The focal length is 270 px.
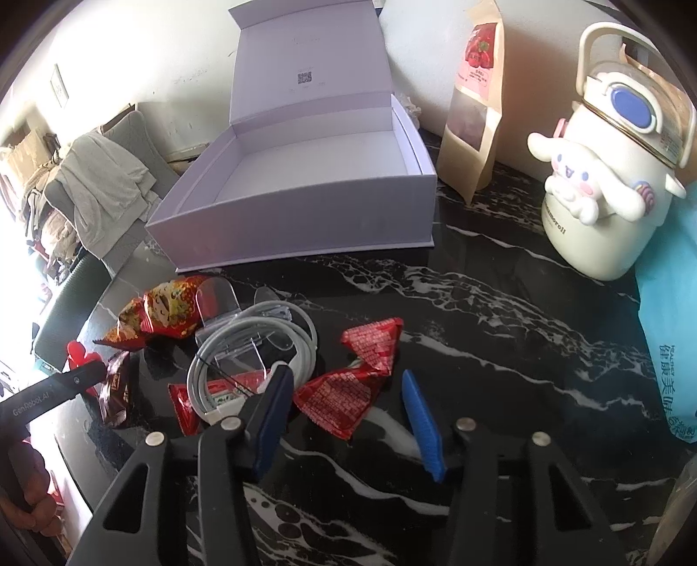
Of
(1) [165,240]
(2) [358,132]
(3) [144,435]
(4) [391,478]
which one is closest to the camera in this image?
(4) [391,478]

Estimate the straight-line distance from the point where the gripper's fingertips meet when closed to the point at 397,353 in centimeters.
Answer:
3.2

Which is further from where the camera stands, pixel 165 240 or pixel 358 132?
pixel 358 132

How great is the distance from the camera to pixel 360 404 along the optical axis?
127 mm

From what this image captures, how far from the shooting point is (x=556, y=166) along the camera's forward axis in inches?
4.45

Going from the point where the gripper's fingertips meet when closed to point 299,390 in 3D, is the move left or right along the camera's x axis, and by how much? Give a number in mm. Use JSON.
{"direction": "left", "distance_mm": 24}

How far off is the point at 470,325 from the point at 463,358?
0.02 meters

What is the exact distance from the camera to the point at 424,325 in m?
0.15

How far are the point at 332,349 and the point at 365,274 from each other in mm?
57

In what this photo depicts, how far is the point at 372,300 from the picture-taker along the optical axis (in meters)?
0.17

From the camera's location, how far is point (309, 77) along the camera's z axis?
0.26 meters

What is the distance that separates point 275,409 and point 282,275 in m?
0.12

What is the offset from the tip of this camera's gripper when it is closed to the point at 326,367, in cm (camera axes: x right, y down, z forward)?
(-1.2, 0.1, 1.8)

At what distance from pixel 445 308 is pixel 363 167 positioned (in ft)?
0.58

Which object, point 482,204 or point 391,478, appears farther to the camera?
point 482,204

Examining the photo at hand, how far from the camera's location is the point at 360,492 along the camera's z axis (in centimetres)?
10.7

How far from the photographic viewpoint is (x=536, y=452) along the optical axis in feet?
0.18

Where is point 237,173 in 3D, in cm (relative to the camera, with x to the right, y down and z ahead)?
(-13.9, -16.2, 29.3)

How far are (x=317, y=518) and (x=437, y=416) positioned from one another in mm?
86

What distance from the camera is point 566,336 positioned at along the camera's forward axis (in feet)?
0.42

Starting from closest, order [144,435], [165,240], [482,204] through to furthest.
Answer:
[144,435]
[165,240]
[482,204]

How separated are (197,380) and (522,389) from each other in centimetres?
17.7

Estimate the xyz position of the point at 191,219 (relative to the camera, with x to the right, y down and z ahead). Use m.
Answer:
(-0.113, -0.059, 0.163)

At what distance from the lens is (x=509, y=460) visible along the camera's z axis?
0.193ft

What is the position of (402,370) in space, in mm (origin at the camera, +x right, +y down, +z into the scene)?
(30, 38, 140)

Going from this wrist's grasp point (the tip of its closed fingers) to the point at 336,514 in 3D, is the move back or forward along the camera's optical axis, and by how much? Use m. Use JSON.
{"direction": "back", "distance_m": 0.028}

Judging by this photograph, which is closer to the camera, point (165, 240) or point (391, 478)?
point (391, 478)
